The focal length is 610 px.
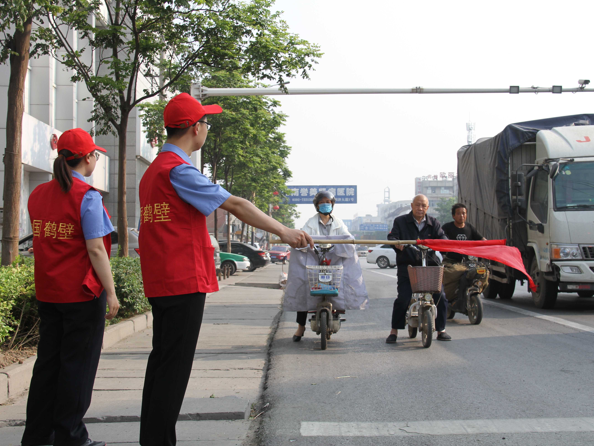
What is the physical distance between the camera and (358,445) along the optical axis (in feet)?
12.2

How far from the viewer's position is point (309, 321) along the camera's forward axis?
720cm

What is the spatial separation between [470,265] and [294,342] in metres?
3.14

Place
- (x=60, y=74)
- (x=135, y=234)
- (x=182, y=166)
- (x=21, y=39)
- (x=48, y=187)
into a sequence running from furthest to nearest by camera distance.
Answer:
(x=60, y=74) > (x=135, y=234) > (x=21, y=39) > (x=48, y=187) > (x=182, y=166)

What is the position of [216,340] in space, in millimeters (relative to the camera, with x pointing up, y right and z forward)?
(-1498, -1027, 7876)

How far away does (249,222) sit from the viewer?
315 cm

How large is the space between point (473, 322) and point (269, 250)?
184ft

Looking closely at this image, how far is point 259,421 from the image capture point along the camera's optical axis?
430 cm

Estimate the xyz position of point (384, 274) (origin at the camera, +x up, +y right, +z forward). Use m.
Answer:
(-2.33, 3.98, 28.07)

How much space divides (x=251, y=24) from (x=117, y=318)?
267 inches

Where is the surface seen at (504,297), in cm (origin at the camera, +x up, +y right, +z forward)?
(-159, 441, 1307)

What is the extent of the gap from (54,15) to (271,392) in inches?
239

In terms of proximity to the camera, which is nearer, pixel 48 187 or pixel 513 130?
pixel 48 187

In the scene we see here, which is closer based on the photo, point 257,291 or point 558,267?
point 558,267

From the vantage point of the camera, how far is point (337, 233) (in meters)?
7.36

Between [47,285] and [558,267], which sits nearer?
[47,285]

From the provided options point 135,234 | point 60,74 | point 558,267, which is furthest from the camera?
point 60,74

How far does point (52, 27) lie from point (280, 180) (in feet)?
80.8

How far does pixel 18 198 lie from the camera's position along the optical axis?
6.87m

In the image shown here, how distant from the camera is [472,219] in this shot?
1396cm

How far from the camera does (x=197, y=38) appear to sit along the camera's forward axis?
11.9 meters

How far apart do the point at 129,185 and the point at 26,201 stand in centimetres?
995

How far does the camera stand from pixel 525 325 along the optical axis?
29.2ft
